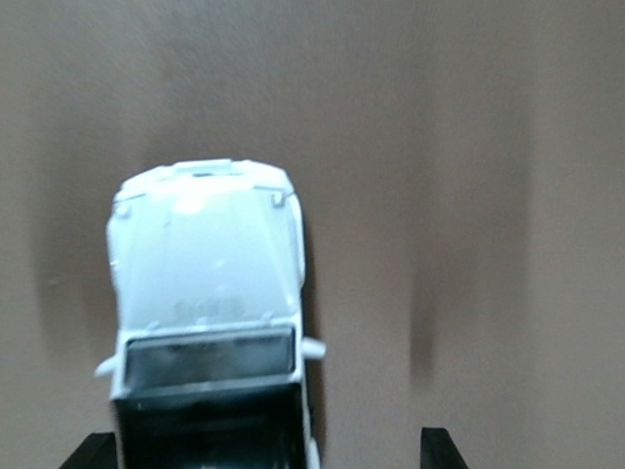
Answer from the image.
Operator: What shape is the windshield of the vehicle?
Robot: The windshield is roughly rectangular.
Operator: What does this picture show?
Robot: It shows a white toy vehicle with a dark open cabin, seen from above on a plain brownish surface, with dark gripper tips at the bottom edge.
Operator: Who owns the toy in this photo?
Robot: The photo can't tell.
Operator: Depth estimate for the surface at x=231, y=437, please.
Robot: It's roughly 12.4 centimetres from the lens.
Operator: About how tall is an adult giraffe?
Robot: An adult giraffe is usually about 4.5 to 5.5 metres tall.
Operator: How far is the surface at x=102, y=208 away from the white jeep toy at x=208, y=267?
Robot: Straight line: 4.1 centimetres.
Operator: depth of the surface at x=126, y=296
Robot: The surface at x=126, y=296 sits about 13.3 centimetres away.
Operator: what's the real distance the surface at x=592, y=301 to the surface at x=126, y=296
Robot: Close to 14.3 centimetres.
